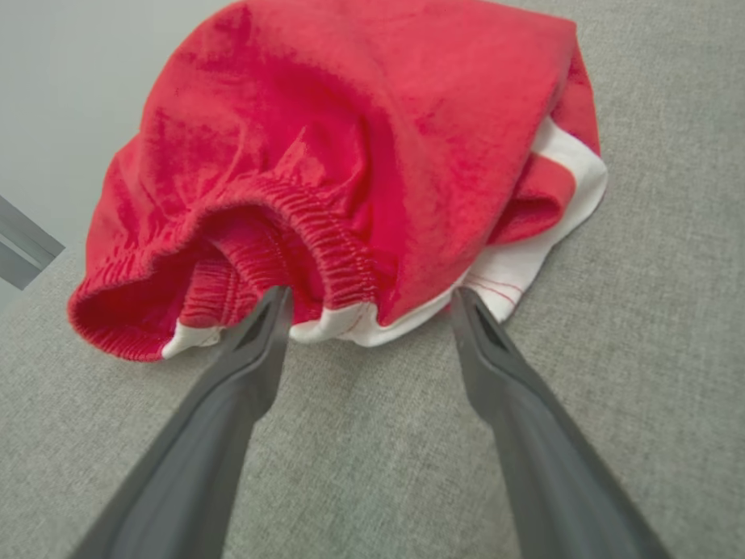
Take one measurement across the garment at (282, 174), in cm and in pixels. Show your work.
Actual size ≈ 18.9 cm
Opposite edges: (103, 186), (598, 153)
Size in pixels = √((598 - 103)² + (186 - 153)²) = 496 px
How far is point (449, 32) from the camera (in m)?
0.138
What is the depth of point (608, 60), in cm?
20.6
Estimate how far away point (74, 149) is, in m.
0.524
